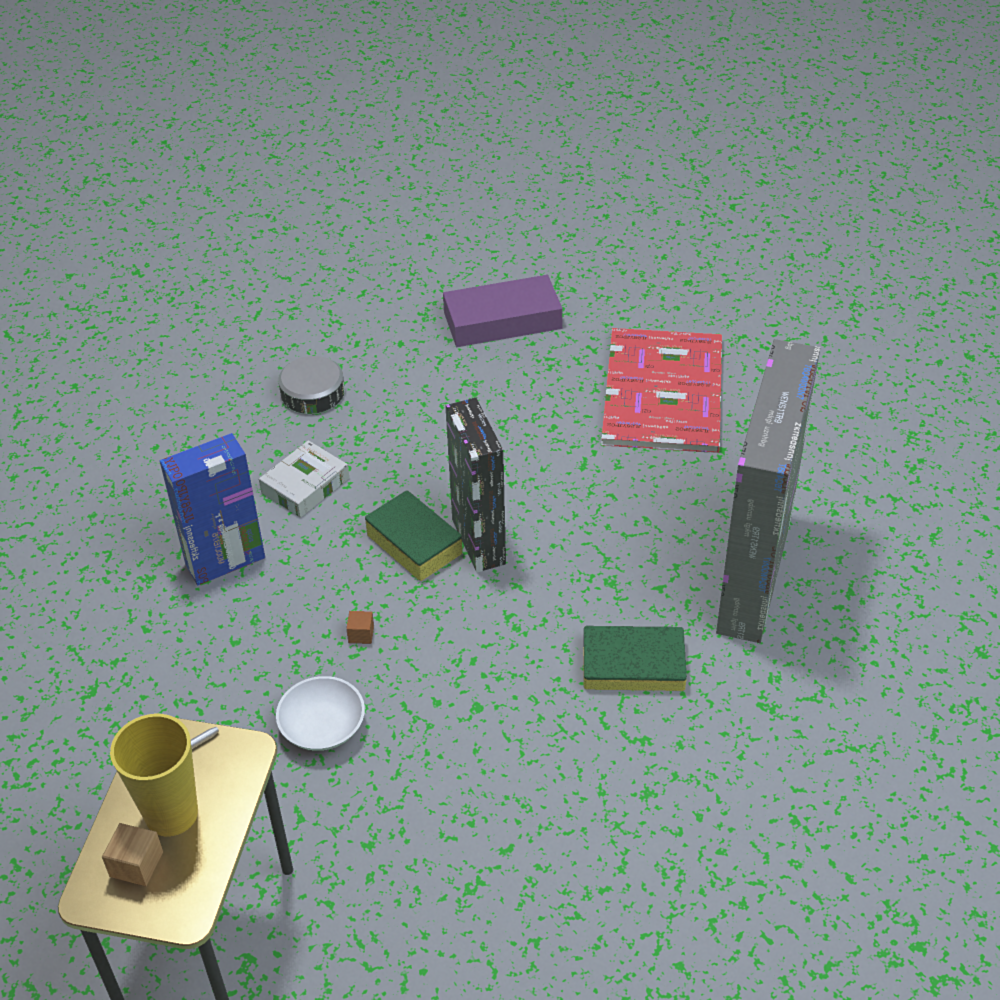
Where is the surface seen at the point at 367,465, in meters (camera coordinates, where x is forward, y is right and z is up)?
(1.972, -0.169, 0.044)

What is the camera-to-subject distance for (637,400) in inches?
79.83

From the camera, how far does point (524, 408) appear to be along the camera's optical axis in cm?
204.0

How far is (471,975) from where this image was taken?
4.887 ft

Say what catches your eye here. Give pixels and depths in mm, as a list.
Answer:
- block [132,854]: 1309 mm
- book [663,391]: 2039 mm

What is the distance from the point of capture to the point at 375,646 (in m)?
1.770

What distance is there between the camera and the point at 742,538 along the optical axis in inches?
64.92

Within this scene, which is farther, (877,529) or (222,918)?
(877,529)

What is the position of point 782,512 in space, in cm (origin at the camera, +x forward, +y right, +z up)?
(161.1, 29.4, -1.3)

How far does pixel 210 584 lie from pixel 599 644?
0.471 meters

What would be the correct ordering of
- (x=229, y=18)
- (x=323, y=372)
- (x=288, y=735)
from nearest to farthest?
(x=288, y=735) < (x=323, y=372) < (x=229, y=18)

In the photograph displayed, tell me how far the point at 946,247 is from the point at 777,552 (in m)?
0.786

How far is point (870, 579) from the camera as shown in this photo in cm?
182.5

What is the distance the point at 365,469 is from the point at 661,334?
1.507ft

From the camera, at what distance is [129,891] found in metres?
1.324

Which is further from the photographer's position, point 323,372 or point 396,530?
point 323,372

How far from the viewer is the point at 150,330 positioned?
7.102ft

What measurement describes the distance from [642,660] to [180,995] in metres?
0.598
